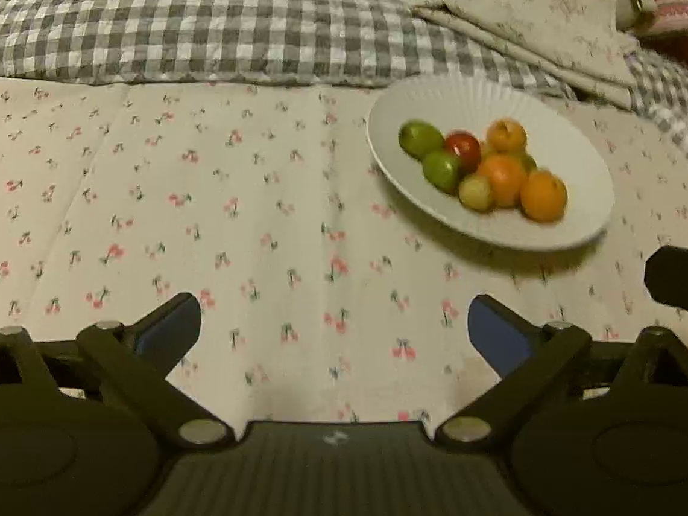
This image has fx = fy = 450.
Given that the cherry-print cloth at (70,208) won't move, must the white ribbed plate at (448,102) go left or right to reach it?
left

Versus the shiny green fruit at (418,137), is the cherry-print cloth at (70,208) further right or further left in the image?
left

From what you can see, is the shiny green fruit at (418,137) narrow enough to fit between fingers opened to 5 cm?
yes

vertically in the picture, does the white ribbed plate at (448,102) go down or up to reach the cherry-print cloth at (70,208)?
down

